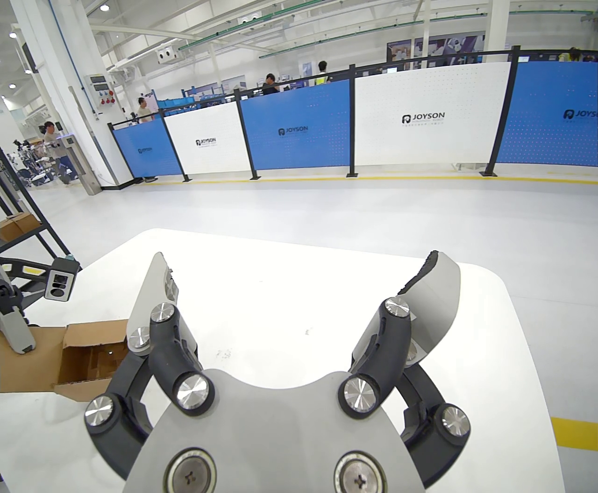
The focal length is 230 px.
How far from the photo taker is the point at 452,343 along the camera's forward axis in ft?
0.978

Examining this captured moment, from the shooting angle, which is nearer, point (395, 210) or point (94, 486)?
point (94, 486)

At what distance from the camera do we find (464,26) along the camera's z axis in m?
2.708

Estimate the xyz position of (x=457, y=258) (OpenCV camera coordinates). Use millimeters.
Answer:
(1105, 86, 1307)

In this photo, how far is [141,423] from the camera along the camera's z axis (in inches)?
2.80

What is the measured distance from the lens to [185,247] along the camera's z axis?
0.666 meters

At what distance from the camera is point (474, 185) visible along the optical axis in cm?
197.2

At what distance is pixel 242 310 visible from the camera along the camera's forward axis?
0.432 metres

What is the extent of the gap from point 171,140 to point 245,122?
1.340m

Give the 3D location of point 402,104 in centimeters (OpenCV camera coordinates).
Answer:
(124.4, -141.1, 212.2)

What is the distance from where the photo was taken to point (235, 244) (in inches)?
24.64

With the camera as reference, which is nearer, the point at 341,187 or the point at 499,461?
the point at 499,461

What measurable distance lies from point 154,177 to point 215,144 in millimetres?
1640

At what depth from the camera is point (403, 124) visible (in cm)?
220.8

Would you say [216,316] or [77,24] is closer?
[216,316]

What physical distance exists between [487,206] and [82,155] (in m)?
5.641

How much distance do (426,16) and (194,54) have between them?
4341 millimetres
